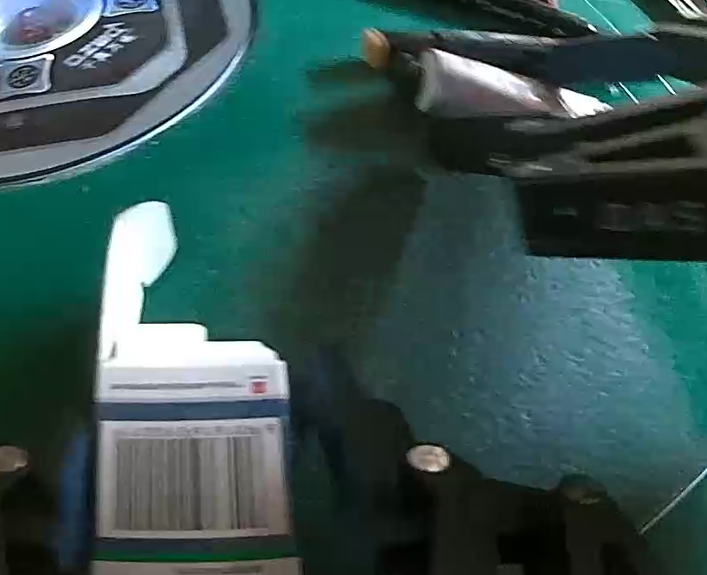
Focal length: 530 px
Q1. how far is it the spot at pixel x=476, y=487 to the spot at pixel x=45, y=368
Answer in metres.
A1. 0.104 metres.

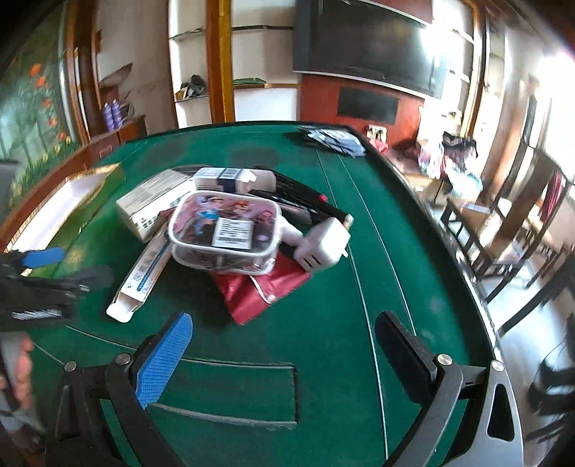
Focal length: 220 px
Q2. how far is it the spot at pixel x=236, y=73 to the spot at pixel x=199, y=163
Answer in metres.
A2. 1.336 metres.

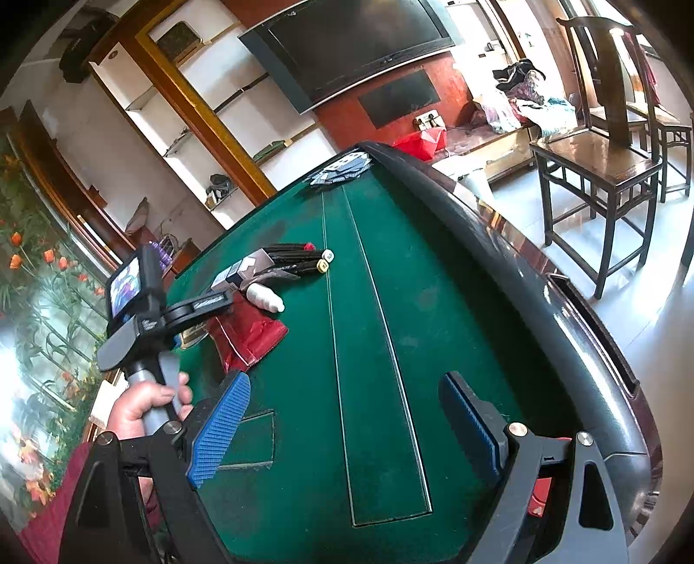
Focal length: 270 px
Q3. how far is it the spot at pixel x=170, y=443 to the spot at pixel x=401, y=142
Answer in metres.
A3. 1.617 metres.

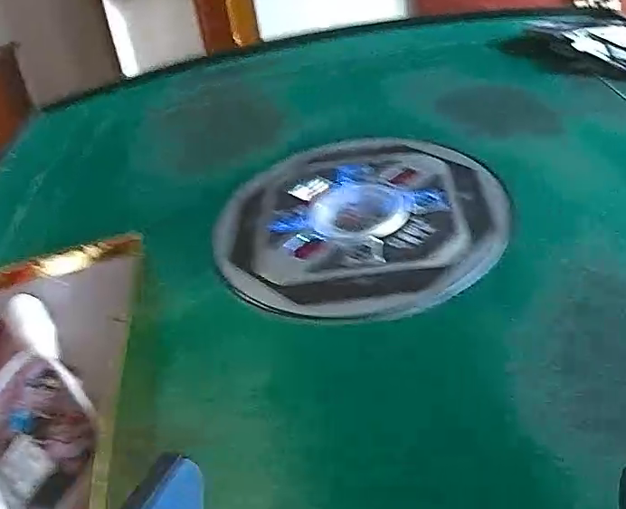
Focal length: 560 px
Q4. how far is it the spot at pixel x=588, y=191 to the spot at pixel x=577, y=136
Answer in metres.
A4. 0.082 metres.

